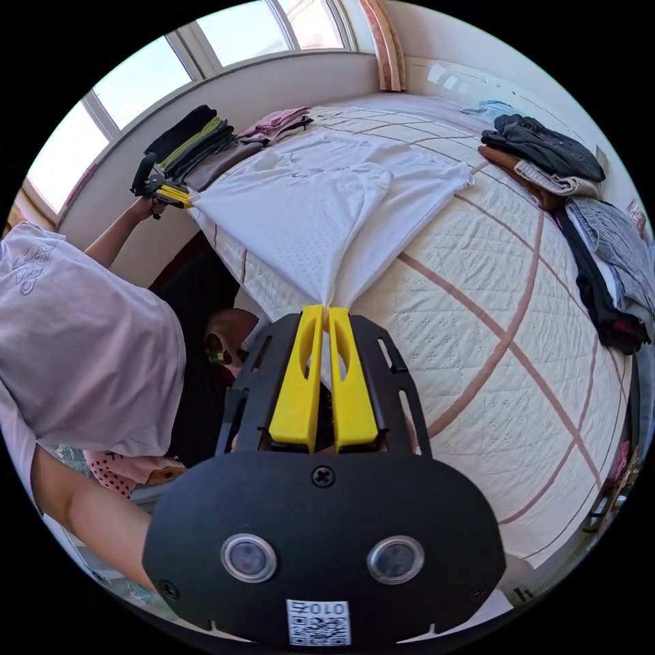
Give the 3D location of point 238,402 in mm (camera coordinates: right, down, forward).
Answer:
(-36, 27, 68)

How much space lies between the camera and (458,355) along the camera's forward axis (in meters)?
0.163

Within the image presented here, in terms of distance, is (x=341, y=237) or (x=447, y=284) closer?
(x=447, y=284)

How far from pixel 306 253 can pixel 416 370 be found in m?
0.184

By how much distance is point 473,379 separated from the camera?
0.499ft

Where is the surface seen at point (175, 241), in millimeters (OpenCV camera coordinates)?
(-1097, -660, 1009)

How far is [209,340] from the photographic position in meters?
0.463

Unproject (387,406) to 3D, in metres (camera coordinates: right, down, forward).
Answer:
(0.022, 0.027, 0.068)

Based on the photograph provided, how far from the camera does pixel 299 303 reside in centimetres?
23.6

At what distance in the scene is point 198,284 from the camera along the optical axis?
459 millimetres

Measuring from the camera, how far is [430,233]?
0.688 feet

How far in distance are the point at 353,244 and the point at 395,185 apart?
157 mm

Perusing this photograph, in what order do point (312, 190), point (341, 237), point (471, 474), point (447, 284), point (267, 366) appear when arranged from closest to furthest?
point (267, 366) < point (471, 474) < point (447, 284) < point (341, 237) < point (312, 190)

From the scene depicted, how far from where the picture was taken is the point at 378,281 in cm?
20.7

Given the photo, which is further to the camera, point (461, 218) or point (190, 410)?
point (190, 410)

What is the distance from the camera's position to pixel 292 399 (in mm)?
70

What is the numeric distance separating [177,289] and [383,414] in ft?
1.944

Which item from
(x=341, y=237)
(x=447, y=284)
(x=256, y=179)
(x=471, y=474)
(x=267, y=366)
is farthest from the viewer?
(x=256, y=179)

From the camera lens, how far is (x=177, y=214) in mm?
889

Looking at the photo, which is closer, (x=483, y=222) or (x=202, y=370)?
(x=483, y=222)

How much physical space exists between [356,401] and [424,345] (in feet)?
0.446

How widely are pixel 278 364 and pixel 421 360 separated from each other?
0.146m

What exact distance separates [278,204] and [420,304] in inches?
11.02
